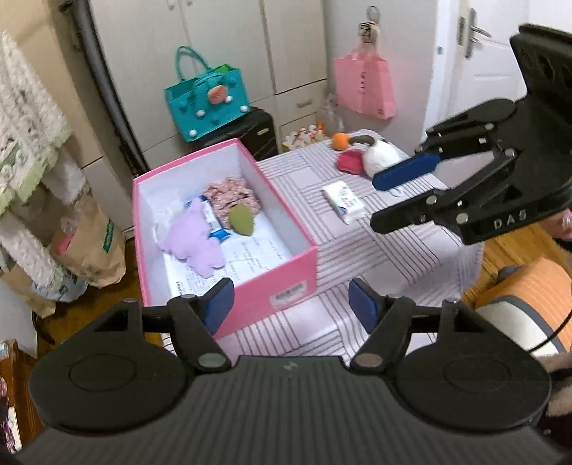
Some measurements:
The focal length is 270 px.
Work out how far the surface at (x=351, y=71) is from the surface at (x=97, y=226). 131.3 centimeters
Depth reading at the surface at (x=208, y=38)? 87.0 centimeters
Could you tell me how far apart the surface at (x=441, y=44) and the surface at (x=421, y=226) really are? 77.8 centimeters
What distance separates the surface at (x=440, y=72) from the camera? 78.4 centimeters
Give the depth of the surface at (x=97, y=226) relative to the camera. 92.3 centimeters
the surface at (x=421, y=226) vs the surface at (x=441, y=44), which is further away the surface at (x=441, y=44)
